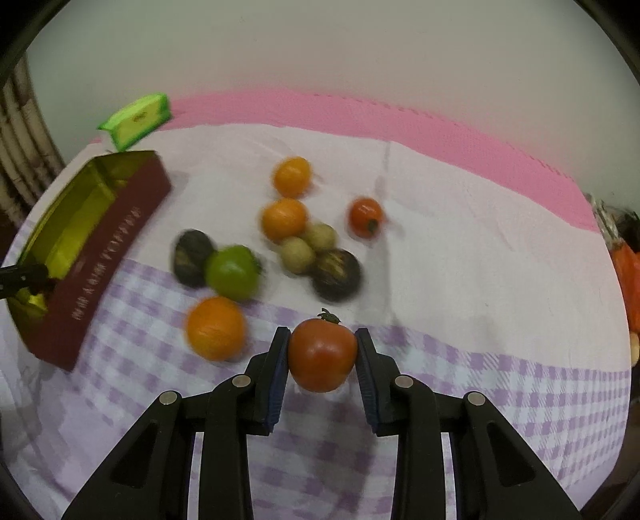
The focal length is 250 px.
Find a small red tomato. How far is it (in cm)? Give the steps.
Pixel: (365, 213)
Endpoints: (358, 236), (372, 199)
Size in pixels = sqrt((372 - 358)^2 + (236 - 199)^2) = 40 px
True size: about 3.1 cm
Depth = focal length * true size / size in pixels = 250 * 3.1 / 40 = 19.4 cm
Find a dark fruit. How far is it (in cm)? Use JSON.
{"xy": [194, 248], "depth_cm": 15.9}
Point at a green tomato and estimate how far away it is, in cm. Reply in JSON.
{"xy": [234, 269], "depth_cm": 14.7}
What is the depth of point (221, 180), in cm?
23.7
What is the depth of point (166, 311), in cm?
16.0
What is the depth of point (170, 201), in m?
0.222
